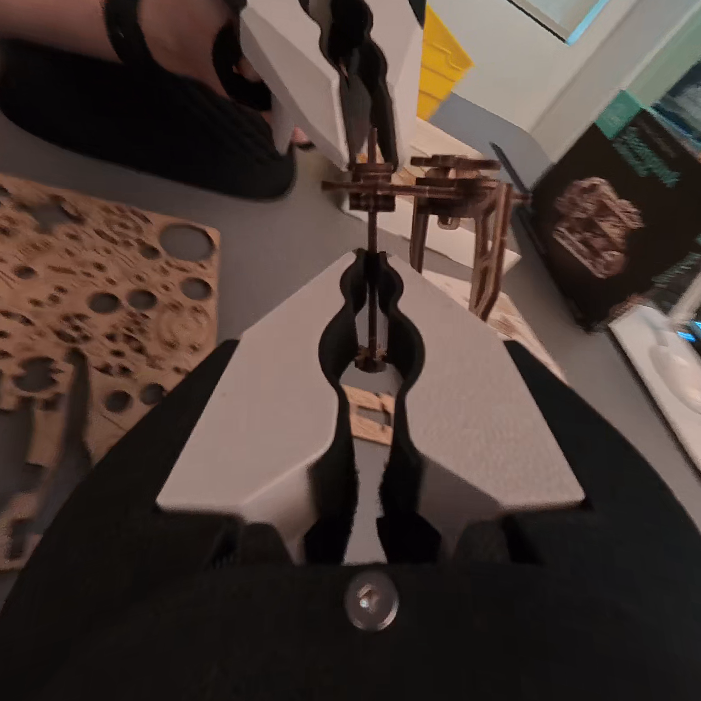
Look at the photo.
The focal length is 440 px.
In this photo, of the point at (453, 246) and the point at (653, 382), the one closer to the camera is the point at (453, 246).
In this photo, of the point at (461, 130) and the point at (279, 229), the one closer to the camera is the point at (279, 229).
In this photo, of the point at (661, 242) and the point at (437, 399), the one closer to the camera is the point at (437, 399).
The depth of the point at (311, 609) is 5.4 cm.
